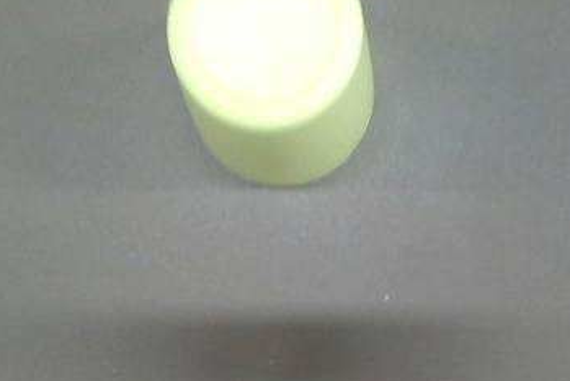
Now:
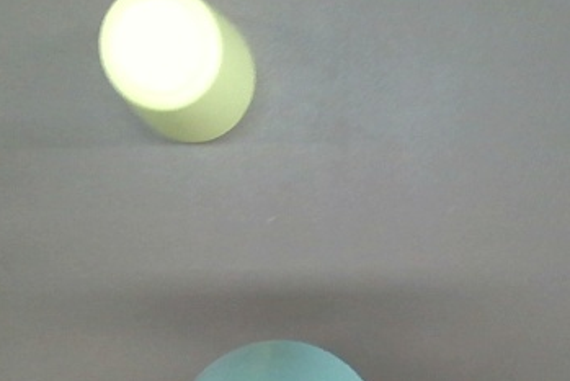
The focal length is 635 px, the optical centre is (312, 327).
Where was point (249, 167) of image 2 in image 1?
[359, 222]
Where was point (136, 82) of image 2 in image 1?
[221, 82]
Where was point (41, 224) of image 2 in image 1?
[59, 296]
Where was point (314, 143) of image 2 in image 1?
[454, 190]
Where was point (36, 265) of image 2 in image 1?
[49, 353]
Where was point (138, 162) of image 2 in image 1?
[201, 212]
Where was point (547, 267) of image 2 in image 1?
out of view
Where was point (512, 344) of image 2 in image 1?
out of view
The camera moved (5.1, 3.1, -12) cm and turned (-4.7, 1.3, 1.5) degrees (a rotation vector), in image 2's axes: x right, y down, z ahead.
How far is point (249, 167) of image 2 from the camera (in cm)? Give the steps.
Same point in image 1: (359, 222)
Lens distortion: small
With the camera's turn undone = (359, 222) rotated by (4.7, -1.3, -1.5) degrees = (342, 167)
Parallax in x = 342 - 249 = 93 px
Pixels from centre = 342 - 312 = 30 px
Depth = (focal length · move right - pixels from centre · move ahead) / parallax = (635 · 5.1 - 30 · (-12)) / 93 = (3238.5 - (-360)) / 93 = 3598.5 / 93 = 38.7 cm
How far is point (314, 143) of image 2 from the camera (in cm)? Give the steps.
Same point in image 1: (454, 190)
Lens distortion: small
With the camera's turn undone = (454, 190) rotated by (4.7, -1.3, -1.5) degrees = (437, 132)
Parallax in x = 437 - 314 = 123 px
Pixels from centre = 437 - 312 = 125 px
Depth = (focal length · move right - pixels from centre · move ahead) / parallax = (635 · 5.1 - 125 · (-12)) / 123 = (3238.5 - (-1500)) / 123 = 4738.5 / 123 = 38.5 cm
